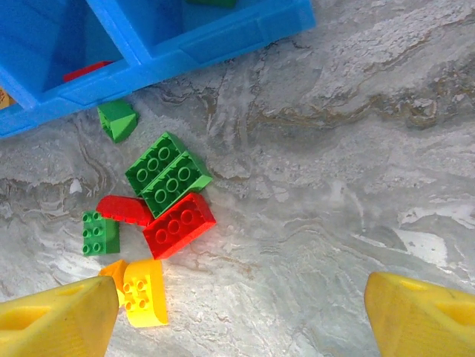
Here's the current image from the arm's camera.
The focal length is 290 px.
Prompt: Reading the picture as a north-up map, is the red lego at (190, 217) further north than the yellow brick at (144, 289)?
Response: Yes

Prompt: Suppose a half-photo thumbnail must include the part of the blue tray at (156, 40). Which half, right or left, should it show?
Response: Left

